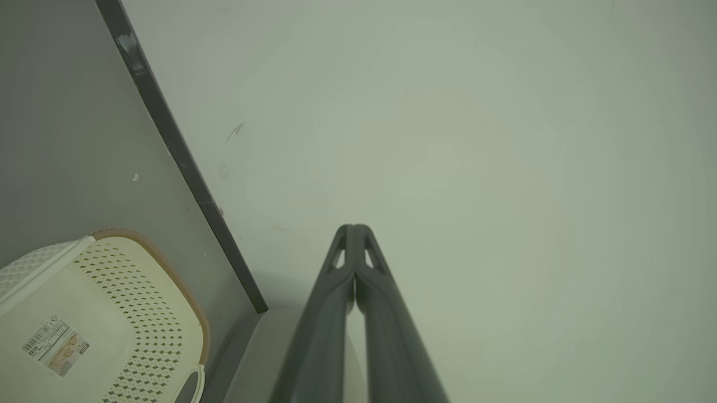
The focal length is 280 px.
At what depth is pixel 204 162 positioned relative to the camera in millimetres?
611

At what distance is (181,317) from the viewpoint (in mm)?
450

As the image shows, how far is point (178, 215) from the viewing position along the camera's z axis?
1.990 feet

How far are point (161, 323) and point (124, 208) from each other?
0.215 metres

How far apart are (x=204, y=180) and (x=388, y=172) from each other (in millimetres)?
431

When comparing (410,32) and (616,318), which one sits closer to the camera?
(410,32)

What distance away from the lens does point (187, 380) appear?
415 mm

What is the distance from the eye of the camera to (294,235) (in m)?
0.710

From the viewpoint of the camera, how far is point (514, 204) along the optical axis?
0.562 metres

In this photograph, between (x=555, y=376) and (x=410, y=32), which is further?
(x=555, y=376)

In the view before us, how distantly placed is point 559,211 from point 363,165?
0.418 meters

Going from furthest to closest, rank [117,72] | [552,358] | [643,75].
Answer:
[552,358], [117,72], [643,75]

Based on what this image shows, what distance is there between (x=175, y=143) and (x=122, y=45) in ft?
0.650

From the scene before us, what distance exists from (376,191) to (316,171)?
0.139 m

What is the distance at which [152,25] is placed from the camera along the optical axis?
1.496 feet

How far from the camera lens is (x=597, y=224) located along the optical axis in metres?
0.552

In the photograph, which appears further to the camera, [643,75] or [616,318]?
[616,318]

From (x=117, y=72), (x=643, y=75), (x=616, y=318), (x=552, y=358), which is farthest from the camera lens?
(x=552, y=358)

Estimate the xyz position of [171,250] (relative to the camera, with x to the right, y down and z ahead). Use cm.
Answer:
(-40.0, 12.0, 57.5)

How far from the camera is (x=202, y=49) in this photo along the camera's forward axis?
472mm

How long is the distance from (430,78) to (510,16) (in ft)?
0.460

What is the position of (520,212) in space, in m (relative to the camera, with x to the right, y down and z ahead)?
(0.344, 0.038, 0.569)

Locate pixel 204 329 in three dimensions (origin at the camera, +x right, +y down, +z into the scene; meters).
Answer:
(-0.262, 0.232, 0.459)
